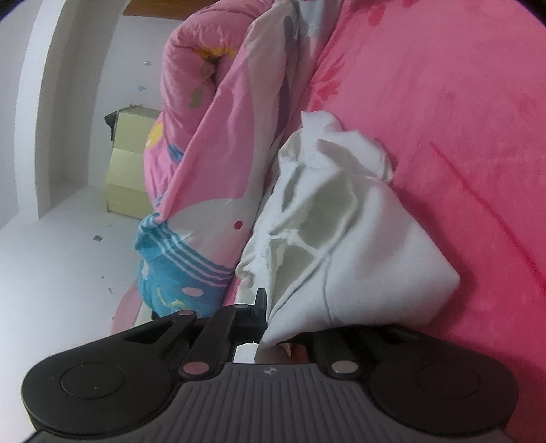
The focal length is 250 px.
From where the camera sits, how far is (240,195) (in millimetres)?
457

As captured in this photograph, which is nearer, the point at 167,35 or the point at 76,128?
the point at 167,35

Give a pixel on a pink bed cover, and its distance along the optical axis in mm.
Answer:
[461,120], 90 mm

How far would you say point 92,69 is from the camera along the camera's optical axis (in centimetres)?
174.4

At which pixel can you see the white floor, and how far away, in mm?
(62,273), 1447 mm

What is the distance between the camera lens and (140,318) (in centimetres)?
140.1

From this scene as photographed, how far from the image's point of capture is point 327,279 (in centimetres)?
7.7

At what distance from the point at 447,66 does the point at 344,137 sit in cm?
9.4

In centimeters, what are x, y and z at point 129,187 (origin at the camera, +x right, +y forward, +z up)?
(-131.2, 207.6, 43.4)

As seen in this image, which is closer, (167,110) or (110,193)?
(167,110)

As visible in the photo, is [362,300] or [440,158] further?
[440,158]

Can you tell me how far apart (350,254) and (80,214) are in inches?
108.83

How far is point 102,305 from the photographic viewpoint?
1434 mm

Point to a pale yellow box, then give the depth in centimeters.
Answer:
(132,164), 199.2 centimeters

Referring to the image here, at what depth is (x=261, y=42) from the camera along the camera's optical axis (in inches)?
13.64

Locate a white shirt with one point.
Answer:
[345, 239]

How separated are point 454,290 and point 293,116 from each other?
0.418m

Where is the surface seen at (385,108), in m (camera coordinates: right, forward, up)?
(0.087, 0.164, 0.097)

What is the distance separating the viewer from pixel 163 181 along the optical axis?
0.691 metres

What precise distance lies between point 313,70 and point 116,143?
7.062ft

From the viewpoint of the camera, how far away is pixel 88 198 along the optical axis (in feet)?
7.457
